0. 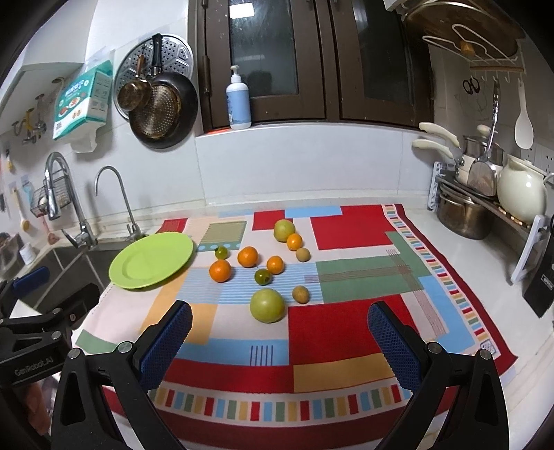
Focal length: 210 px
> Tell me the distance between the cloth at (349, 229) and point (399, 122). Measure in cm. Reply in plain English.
Measured point to point, the cloth at (349, 229) and point (399, 122) are 41.3 cm apart.
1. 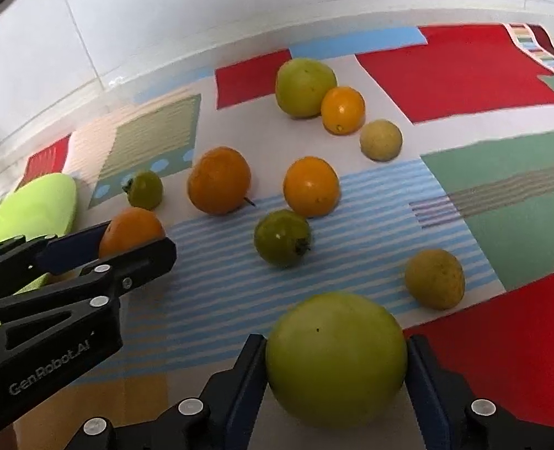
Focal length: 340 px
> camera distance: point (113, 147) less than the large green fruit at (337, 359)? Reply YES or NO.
NO
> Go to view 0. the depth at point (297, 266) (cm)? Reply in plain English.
The depth of point (297, 266) is 40.7 cm.
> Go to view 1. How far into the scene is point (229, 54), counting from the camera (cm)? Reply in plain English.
The camera is separated from point (229, 54) by 36.3 cm.
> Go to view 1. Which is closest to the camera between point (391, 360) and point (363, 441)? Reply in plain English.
Of point (363, 441) and point (391, 360), the one nearer the lens is point (391, 360).
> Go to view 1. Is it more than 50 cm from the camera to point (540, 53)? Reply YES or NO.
NO
